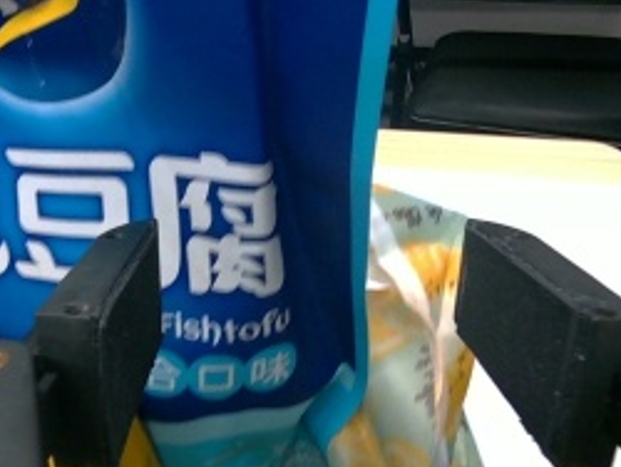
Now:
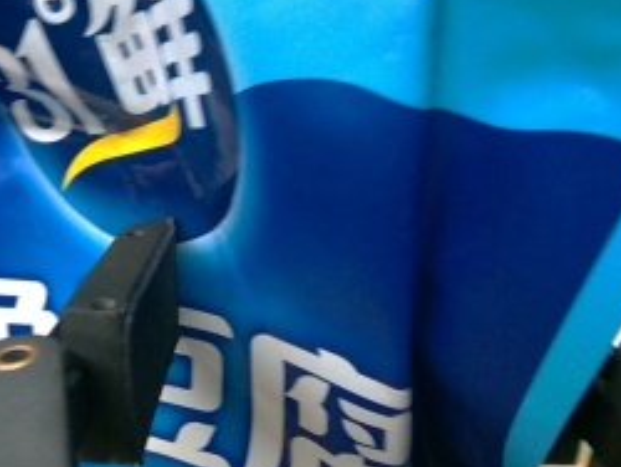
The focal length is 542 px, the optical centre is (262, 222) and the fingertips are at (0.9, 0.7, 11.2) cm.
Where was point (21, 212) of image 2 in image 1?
out of view
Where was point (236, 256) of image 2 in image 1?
[131, 95]
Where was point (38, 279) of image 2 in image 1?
out of view
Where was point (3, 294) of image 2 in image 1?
out of view
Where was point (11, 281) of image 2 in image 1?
out of view
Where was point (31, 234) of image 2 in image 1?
out of view
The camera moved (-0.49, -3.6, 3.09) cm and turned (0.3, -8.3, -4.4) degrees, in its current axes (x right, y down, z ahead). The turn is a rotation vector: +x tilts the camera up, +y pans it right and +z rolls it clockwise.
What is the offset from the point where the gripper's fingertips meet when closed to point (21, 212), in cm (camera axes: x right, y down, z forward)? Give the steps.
In image 1: out of view, so can't triangulate
Estimated depth ≈ 11.8 cm
Right of the camera = (x - centre x) × depth / focal length = (21 - 262) × 11.8 / 542 = -5.2 cm
Down from the camera = (y - centre y) × depth / focal length = (212 - 222) × 11.8 / 542 = -0.2 cm
Offset = (right, down, depth) - fingertips = (-5.2, -0.2, 11.8) - (0.9, 0.7, 11.2) = (-6.1, -0.9, 0.6) cm
Between the fingers? no
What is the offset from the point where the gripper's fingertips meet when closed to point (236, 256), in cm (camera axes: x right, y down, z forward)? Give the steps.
In image 1: (131, 95)
Lens distortion: small
Without the rotation = (131, 95) rotated by (-0.3, 8.3, 4.4) degrees = (222, 94)
Disparity in y = 94 - 256 = -162 px
Pixels from centre = 94 - 222 = -128 px
Depth = (focal length × move down - pixels from centre × move ahead) / disparity = (542 × (-3.6) - (-128) × 3.09) / (-162) = (-1951.2 - (-395.52)) / (-162) = -1555.68 / (-162) = 9.6 cm
Right of the camera = (x - centre x) × depth / focal length = (236 - 262) × 9.6 / 542 = -0.5 cm
Down from the camera = (y - centre y) × depth / focal length = (256 - 222) × 9.6 / 542 = 0.6 cm
Offset = (right, down, depth) - fingertips = (-0.5, 0.6, 9.6) - (0.9, 0.7, 11.2) = (-1.4, -0.1, -1.6) cm
Between the fingers? yes
